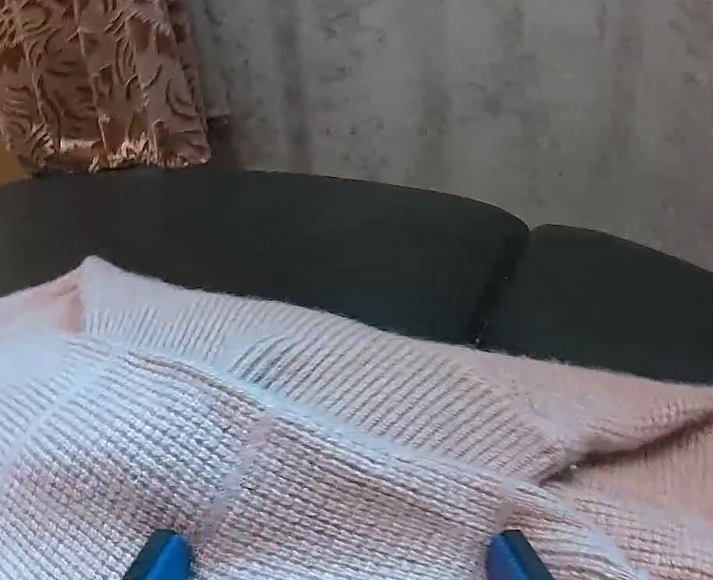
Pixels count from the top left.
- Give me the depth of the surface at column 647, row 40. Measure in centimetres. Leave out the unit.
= 31.5
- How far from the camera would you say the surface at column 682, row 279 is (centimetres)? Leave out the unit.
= 27.5
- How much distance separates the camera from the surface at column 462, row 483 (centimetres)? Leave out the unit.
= 11.6
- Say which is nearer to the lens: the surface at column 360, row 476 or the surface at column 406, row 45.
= surface at column 360, row 476
